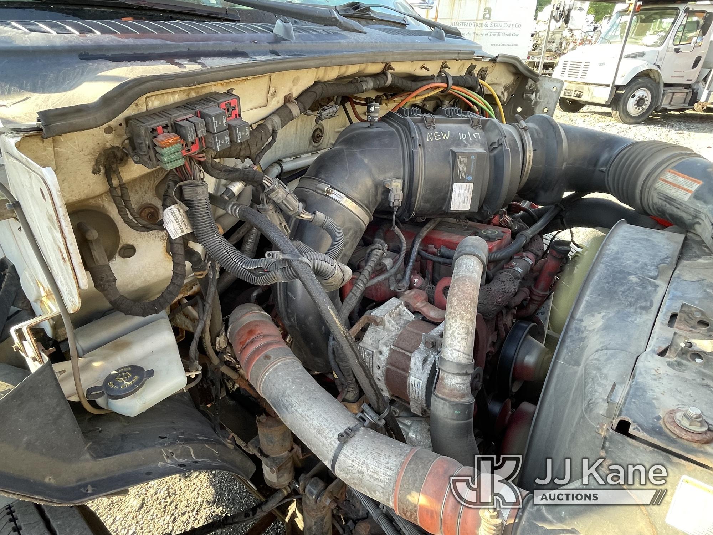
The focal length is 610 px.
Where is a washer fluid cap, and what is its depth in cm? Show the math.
Position in the image: (125, 381)
Endpoints: (104, 391), (152, 369)
Span in pixels = sqrt((152 - 104)^2 + (391 - 369)^2) = 53 px
Physical span: about 8.5 cm
Distance from the camera = focal length * physical span / span in pixels = 610 * 8.5 / 53 = 97.8 cm
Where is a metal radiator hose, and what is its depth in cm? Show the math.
Position in the image: (457, 356)
Endpoints: (451, 456), (468, 236)
Span in pixels = sqrt((468 - 451)^2 + (456 - 236)^2) = 221 px
Physical span: about 37.6 cm
Distance from the camera = focal length * physical span / span in pixels = 610 * 37.6 / 221 = 103.8 cm
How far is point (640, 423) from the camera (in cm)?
79.0
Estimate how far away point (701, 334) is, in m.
0.90
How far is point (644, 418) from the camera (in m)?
0.80
